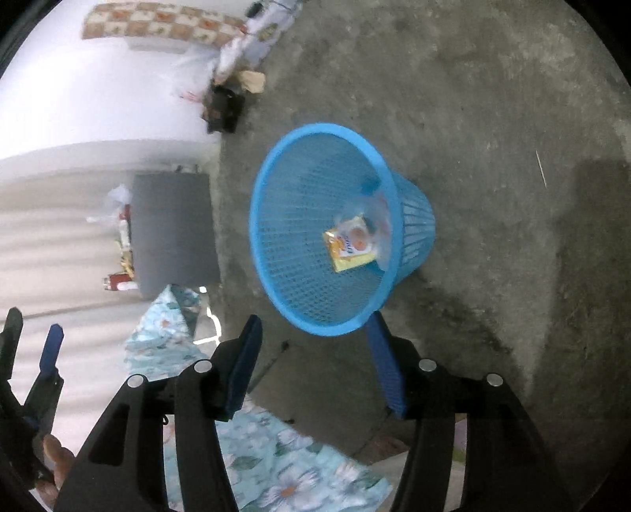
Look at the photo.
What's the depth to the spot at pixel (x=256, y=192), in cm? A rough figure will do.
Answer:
Its depth is about 34 centimetres.
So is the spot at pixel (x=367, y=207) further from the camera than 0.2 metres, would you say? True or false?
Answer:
True.
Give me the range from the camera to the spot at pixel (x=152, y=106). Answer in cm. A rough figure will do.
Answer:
Its depth is about 74 centimetres.
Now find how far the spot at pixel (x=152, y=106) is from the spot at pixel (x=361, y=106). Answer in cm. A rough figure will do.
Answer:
~96 centimetres
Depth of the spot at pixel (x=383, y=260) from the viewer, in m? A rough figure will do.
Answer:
About 0.40 metres.
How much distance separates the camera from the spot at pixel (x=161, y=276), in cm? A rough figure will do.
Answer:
88 centimetres, roughly.
